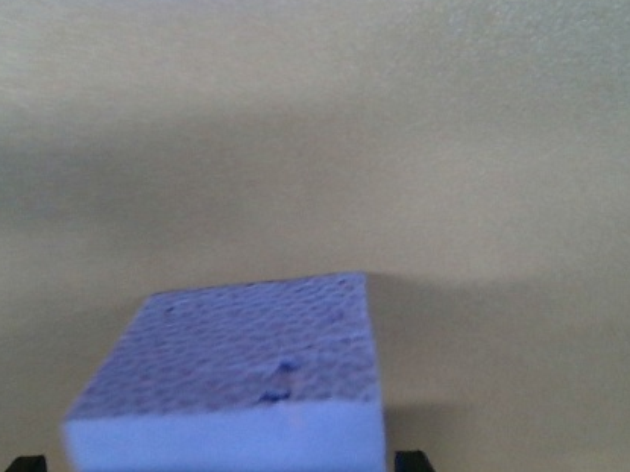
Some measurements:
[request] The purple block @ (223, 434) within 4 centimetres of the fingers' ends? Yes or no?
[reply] no
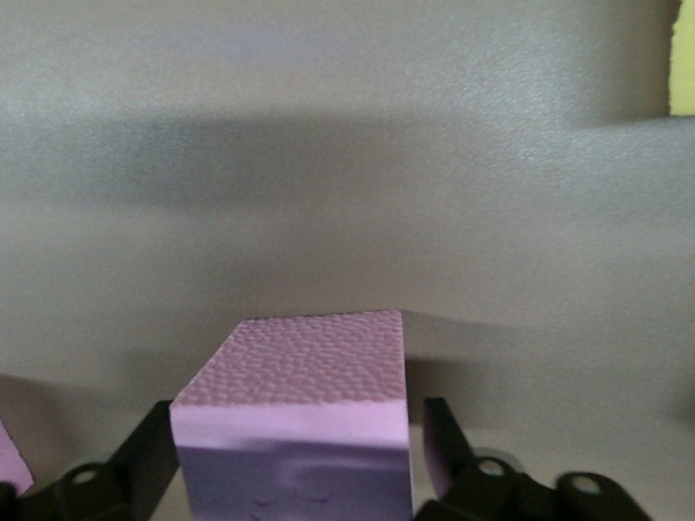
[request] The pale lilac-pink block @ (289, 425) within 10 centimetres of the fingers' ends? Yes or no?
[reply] yes
